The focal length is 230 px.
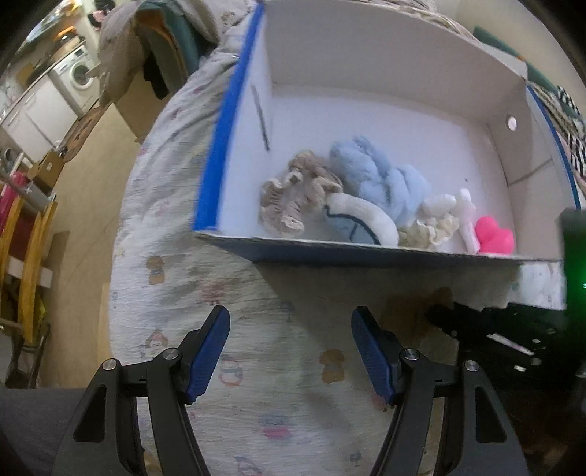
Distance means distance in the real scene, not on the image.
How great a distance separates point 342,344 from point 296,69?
0.284 meters

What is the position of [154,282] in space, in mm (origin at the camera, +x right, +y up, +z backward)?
(-125, -30, -179)

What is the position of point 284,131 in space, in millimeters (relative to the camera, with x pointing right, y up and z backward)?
(-6, 122, -212)

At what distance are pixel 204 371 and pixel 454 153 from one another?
310 millimetres

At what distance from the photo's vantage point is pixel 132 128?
685mm

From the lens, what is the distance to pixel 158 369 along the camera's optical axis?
0.062 m

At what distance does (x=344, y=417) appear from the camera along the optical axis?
0.138 m

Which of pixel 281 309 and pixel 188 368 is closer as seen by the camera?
pixel 188 368

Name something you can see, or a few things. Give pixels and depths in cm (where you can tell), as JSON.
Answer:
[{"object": "yellow chair", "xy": [22, 238]}, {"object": "beige scrunchie", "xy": [293, 197], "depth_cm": 17.4}, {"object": "striped cloth", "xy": [578, 155]}, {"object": "patterned sheet", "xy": [220, 293], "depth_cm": 17.7}, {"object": "washing machine", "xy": [79, 73]}, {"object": "pink rubber duck", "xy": [494, 238]}]

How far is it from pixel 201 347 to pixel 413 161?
243mm

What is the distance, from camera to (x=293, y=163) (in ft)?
0.599

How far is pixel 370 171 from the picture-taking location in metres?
0.156

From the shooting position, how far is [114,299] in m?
0.171

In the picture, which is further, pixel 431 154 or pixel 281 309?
pixel 431 154

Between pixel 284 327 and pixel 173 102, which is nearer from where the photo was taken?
pixel 284 327

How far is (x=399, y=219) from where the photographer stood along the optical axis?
0.144 metres

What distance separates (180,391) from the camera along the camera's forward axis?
0.058 meters

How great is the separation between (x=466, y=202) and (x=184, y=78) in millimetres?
552
